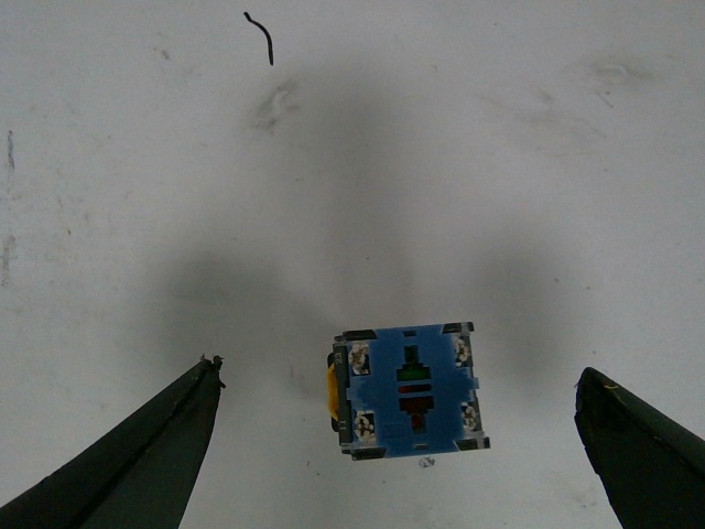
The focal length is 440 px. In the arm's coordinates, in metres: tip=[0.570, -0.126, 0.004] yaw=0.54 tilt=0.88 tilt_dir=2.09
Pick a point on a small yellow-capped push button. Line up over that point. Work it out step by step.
Small yellow-capped push button: pixel (408, 405)
Where the gripper would land: (391, 363)
Offset right in the image ≈ 0.004 m
Offset up in the image ≈ -0.009 m
Image right, in the arm's axes = (cos(yaw), sin(yaw)) = (cos(0.54), sin(0.54)) = (0.858, 0.514)
Image up, in the arm's axes = (-sin(yaw), cos(yaw)) = (-0.514, 0.858)
Move = offset right × image right + offset up × image up = 0.004 × (0.858, 0.514) + (-0.009) × (-0.514, 0.858) = (0.008, -0.006) m
Goal = tip + move = (0.570, -0.126) + (0.008, -0.006) = (0.578, -0.132) m
Length of the move = √(0.008² + (-0.006)²) = 0.010 m
Lined up before moving (within 0.02 m)? 0.010 < 0.02, so yes
